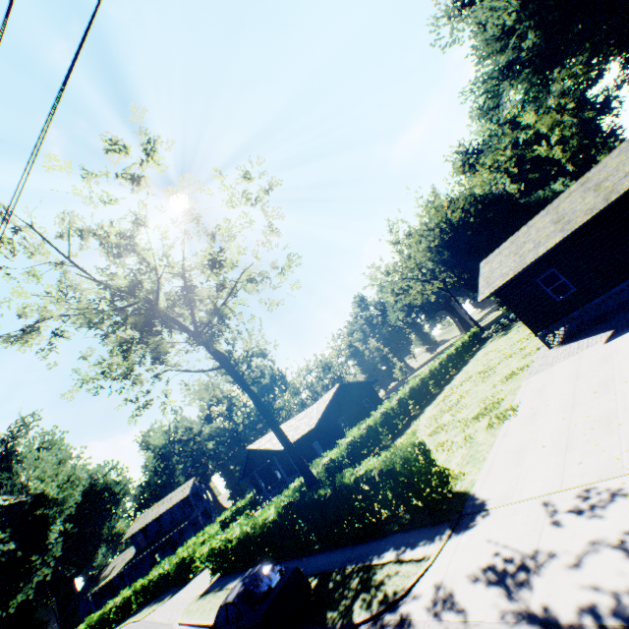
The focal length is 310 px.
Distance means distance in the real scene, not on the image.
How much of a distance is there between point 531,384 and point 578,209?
9.60m

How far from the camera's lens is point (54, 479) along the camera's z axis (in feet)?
88.6

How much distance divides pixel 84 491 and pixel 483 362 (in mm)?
75844

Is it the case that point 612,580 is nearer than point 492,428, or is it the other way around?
point 612,580

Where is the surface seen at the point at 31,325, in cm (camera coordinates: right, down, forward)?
(-1473, 59, 1639)

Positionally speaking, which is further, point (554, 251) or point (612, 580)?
point (554, 251)

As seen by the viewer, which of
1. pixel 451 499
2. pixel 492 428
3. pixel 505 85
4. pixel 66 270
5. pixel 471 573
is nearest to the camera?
pixel 471 573

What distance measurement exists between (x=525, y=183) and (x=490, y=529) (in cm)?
5744

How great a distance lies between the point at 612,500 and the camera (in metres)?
5.76

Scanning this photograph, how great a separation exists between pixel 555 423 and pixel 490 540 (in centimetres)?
497

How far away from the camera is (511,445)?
1048cm

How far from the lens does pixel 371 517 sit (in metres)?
11.5

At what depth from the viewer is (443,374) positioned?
37.1 metres

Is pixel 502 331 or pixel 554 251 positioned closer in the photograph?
pixel 554 251

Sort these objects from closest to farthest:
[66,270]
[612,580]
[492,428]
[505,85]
[612,580] < [492,428] < [66,270] < [505,85]

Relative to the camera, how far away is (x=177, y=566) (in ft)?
96.8

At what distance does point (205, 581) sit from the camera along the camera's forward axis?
2384 cm

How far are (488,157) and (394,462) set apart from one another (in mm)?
58210

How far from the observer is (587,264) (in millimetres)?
16172

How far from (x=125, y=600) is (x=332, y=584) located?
41.1 meters

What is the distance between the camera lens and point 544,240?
56.1 feet

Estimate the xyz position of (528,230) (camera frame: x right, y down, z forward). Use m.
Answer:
(13.89, -5.46, 20.44)

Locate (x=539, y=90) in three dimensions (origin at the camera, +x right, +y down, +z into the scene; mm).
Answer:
(22181, -22083, 31062)
